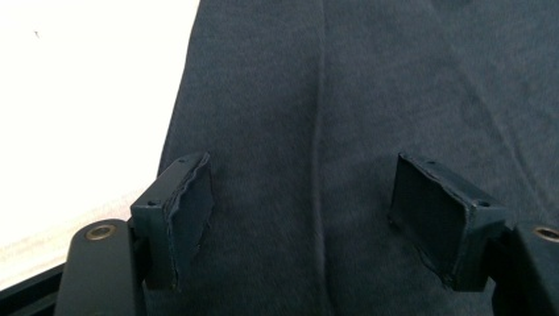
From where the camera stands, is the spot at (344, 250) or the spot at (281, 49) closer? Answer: The spot at (344, 250).
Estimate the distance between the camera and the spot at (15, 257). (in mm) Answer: Roughly 96 millimeters.
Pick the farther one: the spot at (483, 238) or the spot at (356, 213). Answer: Farther: the spot at (356, 213)
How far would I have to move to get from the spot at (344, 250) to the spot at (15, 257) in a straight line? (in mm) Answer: About 110 millimeters apart.
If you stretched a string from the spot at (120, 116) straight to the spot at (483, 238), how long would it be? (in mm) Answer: Approximately 126 millimeters.
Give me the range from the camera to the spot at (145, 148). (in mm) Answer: I'd say 112 millimeters.
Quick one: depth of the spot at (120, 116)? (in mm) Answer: Approximately 115 millimeters.
